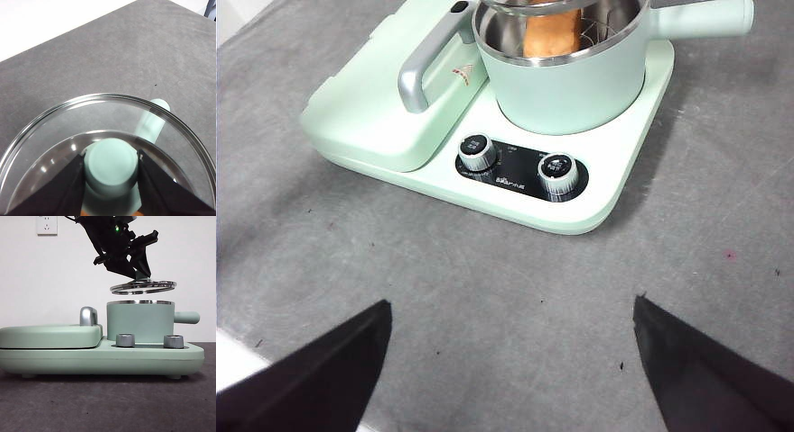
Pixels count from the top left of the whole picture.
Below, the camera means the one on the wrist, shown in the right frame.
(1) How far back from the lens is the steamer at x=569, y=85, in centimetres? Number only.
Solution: 33.9
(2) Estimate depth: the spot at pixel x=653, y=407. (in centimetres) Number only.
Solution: 29.9
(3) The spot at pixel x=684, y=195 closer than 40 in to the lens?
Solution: yes
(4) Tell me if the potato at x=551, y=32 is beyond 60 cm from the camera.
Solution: no
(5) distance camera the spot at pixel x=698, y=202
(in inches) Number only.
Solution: 14.9
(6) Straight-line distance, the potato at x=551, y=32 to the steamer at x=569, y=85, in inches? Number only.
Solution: 2.0
